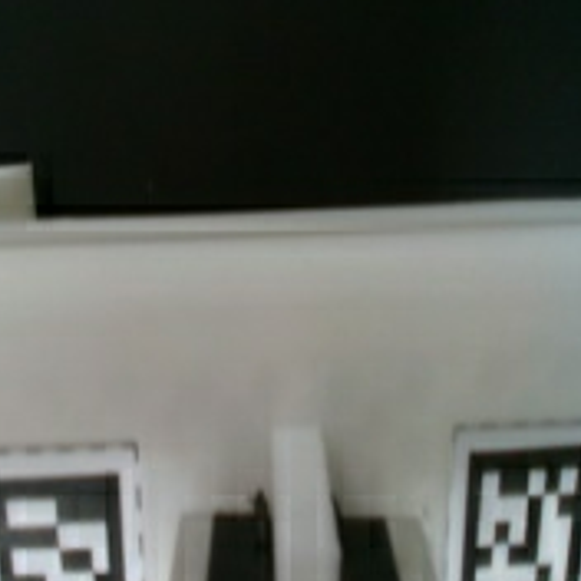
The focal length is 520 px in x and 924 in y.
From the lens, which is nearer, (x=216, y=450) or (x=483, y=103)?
(x=216, y=450)

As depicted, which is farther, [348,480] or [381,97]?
[381,97]

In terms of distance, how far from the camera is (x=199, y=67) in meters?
0.137

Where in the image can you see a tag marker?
(57, 552)

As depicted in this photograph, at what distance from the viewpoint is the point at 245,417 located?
7.8 cm

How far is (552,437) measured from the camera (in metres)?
0.082

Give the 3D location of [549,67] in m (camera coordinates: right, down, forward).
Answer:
(0.070, -0.034, 0.145)

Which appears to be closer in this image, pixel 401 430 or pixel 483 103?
pixel 401 430

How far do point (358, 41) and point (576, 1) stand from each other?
59 millimetres

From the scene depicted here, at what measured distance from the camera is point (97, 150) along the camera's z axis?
0.449 feet

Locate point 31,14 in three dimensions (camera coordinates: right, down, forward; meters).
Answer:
(-0.066, -0.040, 0.131)

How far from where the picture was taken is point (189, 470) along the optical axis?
0.259ft

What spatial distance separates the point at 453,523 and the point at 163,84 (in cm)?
9.4

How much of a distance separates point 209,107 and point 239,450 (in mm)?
73

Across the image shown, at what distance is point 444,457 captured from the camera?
0.267 ft

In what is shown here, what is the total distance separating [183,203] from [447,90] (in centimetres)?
7.4

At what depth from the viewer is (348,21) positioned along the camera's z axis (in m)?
0.139

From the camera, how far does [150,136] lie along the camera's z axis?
0.452 ft
